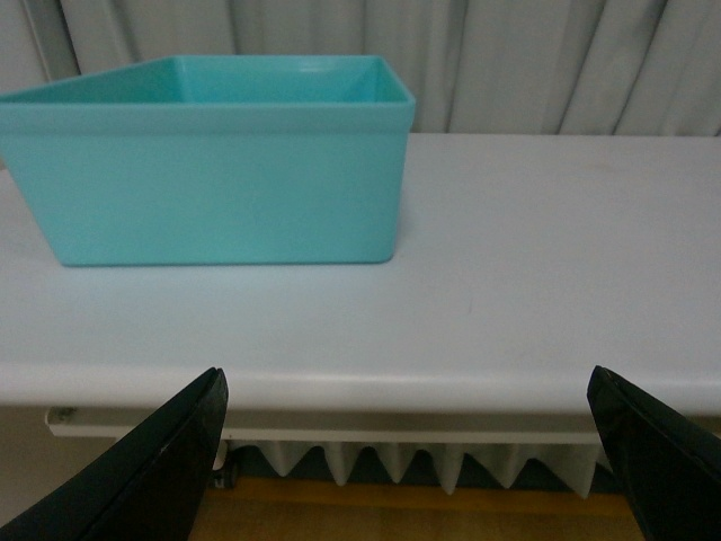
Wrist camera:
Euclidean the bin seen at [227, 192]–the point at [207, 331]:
9 centimetres.
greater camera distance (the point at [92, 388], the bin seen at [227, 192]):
The bin seen at [227, 192].
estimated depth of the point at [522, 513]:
85 centimetres.
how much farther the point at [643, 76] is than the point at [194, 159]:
29 centimetres.
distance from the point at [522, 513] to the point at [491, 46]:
81 centimetres.
